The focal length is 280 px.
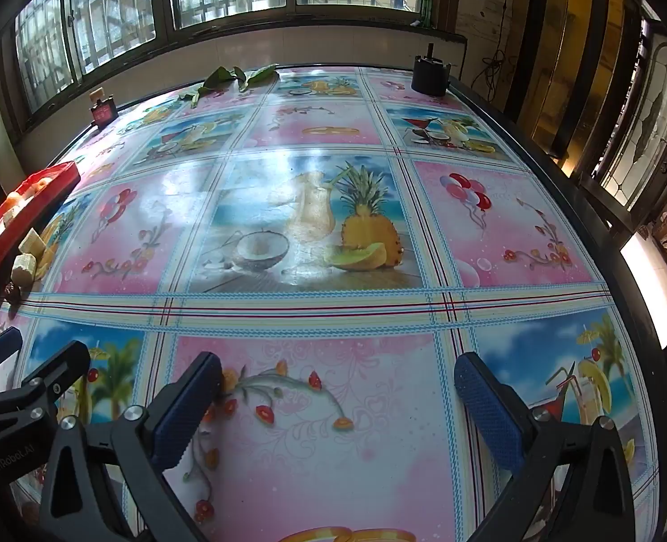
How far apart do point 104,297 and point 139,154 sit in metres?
0.208

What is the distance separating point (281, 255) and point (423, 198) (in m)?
0.105

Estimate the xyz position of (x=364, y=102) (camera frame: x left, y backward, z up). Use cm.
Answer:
(-3.9, -30.3, 21.4)

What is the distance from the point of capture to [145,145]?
10.13 inches

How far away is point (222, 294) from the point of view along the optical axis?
0.437 feet

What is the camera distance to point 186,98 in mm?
370

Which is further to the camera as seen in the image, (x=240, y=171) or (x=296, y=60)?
(x=296, y=60)

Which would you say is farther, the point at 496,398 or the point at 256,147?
the point at 256,147

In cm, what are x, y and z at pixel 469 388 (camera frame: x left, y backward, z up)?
(-5.3, -9.0, -4.5)

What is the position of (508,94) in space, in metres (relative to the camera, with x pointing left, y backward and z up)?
(-0.832, -0.921, 0.855)

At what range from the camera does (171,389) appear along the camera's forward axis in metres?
0.074

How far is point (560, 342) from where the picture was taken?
11.2 centimetres

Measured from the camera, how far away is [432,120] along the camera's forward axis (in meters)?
0.277

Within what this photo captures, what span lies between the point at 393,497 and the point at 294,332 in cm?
8.4

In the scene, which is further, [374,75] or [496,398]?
[374,75]

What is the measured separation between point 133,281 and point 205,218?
0.064m

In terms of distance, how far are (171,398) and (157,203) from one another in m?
0.170

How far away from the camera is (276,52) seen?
0.884m

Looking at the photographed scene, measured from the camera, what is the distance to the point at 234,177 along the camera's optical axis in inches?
7.75

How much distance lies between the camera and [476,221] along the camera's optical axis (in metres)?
0.168

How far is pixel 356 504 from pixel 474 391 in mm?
62

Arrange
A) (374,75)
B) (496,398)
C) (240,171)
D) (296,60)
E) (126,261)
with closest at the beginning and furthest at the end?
(496,398), (126,261), (240,171), (374,75), (296,60)

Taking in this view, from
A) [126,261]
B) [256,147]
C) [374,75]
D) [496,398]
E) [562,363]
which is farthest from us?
[374,75]
